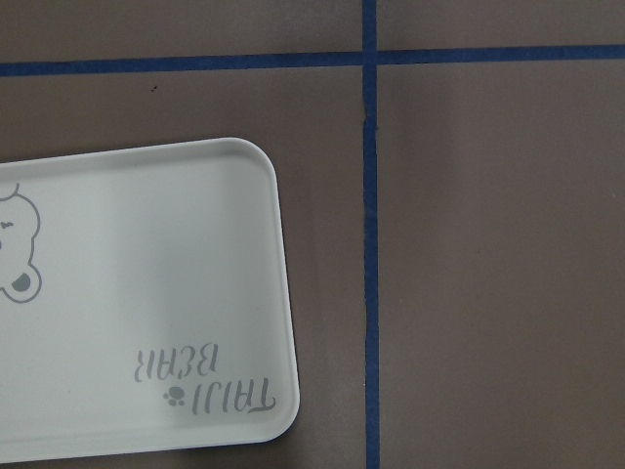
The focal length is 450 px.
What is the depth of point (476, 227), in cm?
33.0
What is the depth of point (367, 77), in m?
0.328
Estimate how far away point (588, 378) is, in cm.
33.2
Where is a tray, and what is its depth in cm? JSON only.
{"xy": [146, 332], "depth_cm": 33.8}
